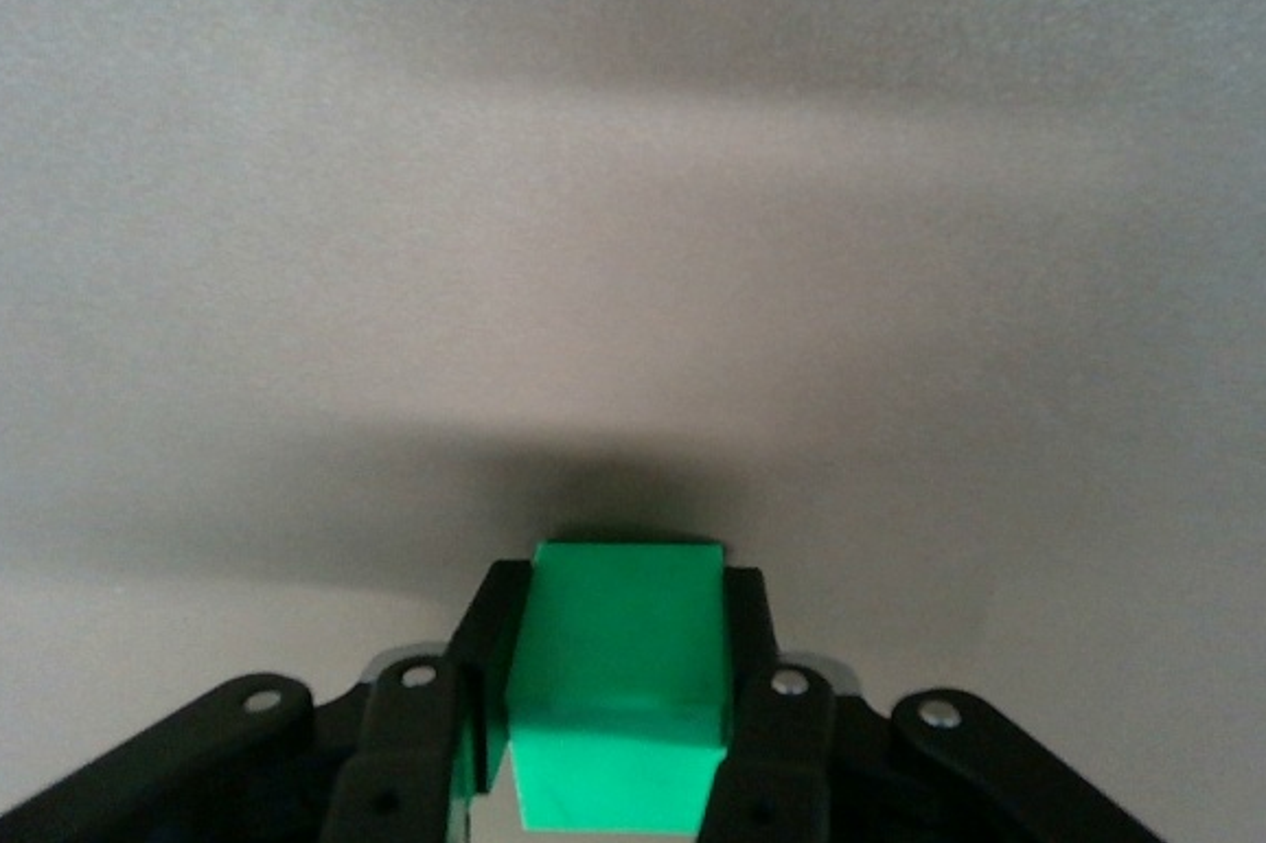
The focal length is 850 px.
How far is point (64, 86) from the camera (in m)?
0.122
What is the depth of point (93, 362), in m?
0.141
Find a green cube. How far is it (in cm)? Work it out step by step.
Pixel: (618, 679)
Edge pixels: (509, 686), (728, 690)
Size in the image = sqrt((728 - 509)^2 + (690 - 686)^2) = 219 px
True size: about 3.3 cm
Distance from the camera = focal length * true size / size in the image = 850 * 3.3 / 219 = 12.8 cm
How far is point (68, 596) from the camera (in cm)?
16.4
